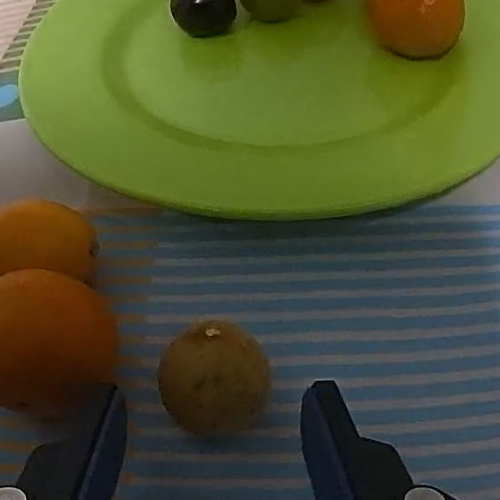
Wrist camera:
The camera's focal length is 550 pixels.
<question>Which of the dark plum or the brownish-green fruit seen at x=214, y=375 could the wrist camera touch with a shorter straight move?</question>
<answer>The brownish-green fruit</answer>
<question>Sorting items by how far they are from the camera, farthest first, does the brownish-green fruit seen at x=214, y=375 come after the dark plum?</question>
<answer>Yes</answer>
